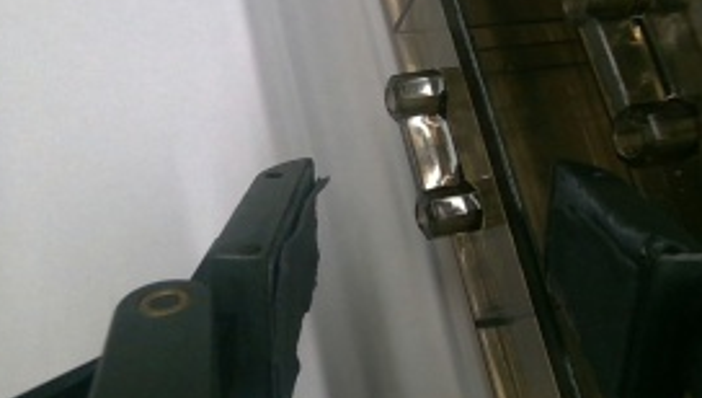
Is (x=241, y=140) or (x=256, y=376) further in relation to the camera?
(x=241, y=140)

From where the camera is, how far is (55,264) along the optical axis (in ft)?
0.475

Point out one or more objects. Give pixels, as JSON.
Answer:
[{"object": "clear drawer handle", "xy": [432, 171]}]

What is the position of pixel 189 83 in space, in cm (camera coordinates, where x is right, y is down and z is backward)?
(-4.6, -3.3, -16.3)

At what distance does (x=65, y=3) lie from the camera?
0.530 ft

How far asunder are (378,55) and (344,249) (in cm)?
6.3

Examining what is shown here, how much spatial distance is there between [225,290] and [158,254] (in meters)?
0.091

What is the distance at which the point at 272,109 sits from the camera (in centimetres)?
16.6

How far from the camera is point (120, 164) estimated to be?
0.154 meters

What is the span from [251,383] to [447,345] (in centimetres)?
10.0

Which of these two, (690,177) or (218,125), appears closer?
(690,177)

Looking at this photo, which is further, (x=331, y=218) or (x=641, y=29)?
(x=331, y=218)

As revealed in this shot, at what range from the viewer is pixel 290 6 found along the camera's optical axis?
17.6cm

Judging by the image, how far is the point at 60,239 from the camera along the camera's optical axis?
146 millimetres

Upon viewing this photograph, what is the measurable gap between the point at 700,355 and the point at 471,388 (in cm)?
10.0

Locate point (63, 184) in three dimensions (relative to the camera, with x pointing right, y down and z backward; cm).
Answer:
(-7.4, -0.4, -15.0)

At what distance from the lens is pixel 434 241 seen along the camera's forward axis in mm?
166

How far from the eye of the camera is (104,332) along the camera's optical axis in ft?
0.469
